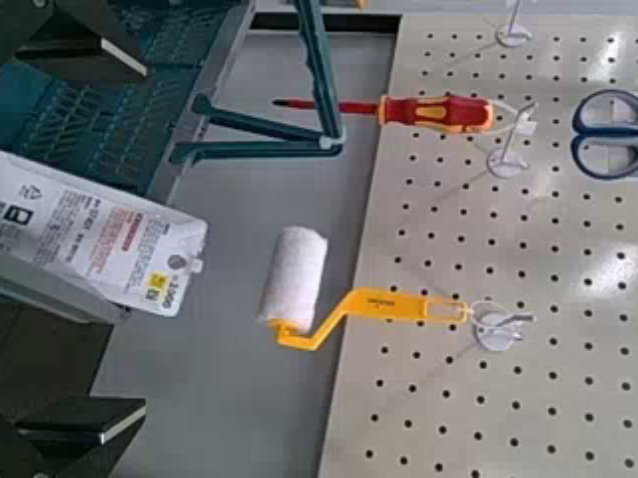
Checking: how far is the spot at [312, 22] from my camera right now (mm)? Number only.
223
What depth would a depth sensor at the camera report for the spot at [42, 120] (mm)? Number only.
361
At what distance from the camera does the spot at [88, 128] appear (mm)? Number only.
349
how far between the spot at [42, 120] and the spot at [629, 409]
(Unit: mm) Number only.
525
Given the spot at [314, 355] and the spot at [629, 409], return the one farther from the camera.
spot at [314, 355]
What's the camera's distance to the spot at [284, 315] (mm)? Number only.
318
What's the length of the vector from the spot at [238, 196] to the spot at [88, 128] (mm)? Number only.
192
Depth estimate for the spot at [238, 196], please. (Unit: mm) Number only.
518
